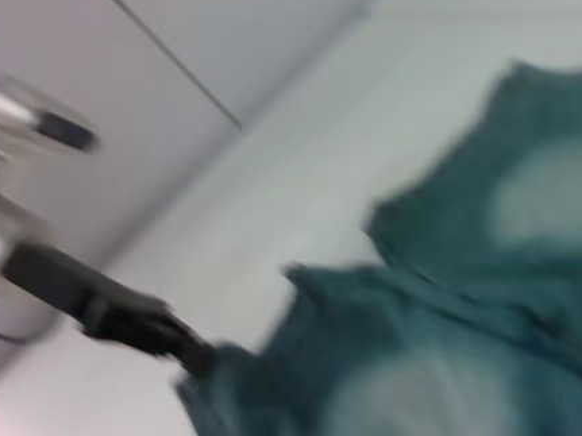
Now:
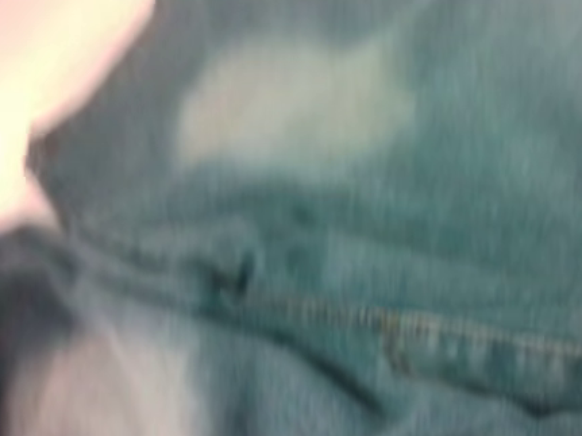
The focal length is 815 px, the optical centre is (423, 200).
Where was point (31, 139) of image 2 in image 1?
[373, 209]
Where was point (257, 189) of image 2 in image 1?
[570, 259]
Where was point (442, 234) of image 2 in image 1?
out of view
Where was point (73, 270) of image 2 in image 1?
[408, 305]
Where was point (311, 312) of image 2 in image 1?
out of view
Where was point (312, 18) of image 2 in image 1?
out of view
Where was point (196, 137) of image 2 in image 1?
[513, 216]
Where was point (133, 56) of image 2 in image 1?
[460, 151]
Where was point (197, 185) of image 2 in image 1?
[515, 252]
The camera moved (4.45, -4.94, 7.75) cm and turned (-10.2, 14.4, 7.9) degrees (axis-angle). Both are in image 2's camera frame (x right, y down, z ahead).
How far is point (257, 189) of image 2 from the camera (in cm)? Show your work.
Match in image 1: (570, 259)
Lens distortion: small
Without the rotation = (570, 259) rotated by (10.2, -14.4, -7.9) degrees = (360, 107)
Disparity in x = 360 - 257 = 103 px
Pixels from centre = 360 - 423 = -63 px
Depth = (focal length · move right - pixels from centre · move ahead) / disparity = (815 · 4.45 - (-63) · 7.75) / 103 = (3626.75 - (-488.25)) / 103 = 4115 / 103 = 40.0 cm
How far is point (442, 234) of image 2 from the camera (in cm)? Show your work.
Match in image 1: out of view, so can't triangulate
Depth by eye ≈ 33.8 cm
